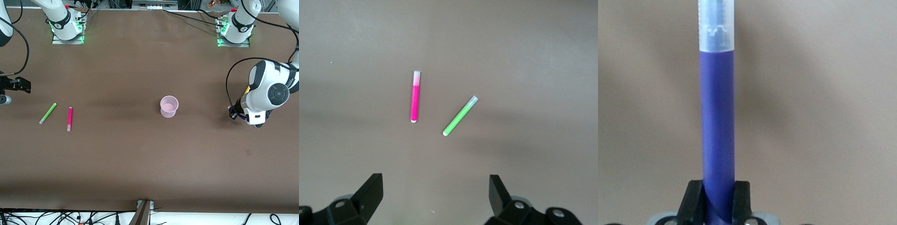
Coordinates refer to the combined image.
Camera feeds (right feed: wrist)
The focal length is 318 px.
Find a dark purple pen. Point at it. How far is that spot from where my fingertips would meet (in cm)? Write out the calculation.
Where the fingertips would meet: pixel (717, 200), depth ≈ 16.4 cm
Dark purple pen: pixel (716, 101), depth ≈ 14.0 cm
Ahead = object depth - fingertip depth = 14.0 - 16.4 = -2.4 cm
Right of the fingertips ≈ 0.1 cm
Down from the fingertips ≈ -5.3 cm
Total distance = √(ahead² + right² + down²) = √((-2.4)² + 0.1² + (-5.3)²) = 5.8 cm
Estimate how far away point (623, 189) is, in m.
0.307
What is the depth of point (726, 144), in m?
0.146
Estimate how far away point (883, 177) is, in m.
0.269
